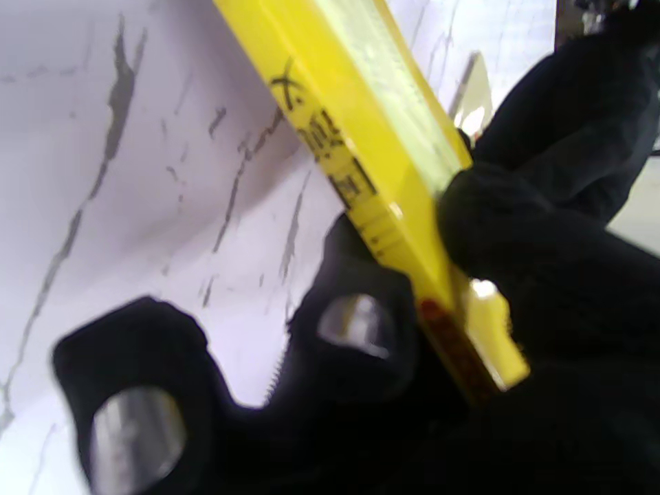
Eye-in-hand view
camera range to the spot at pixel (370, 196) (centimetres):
7
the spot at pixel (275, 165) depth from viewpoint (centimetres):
21
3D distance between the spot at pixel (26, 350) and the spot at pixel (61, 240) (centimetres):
4
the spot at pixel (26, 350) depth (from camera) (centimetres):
12
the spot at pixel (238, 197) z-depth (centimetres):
19
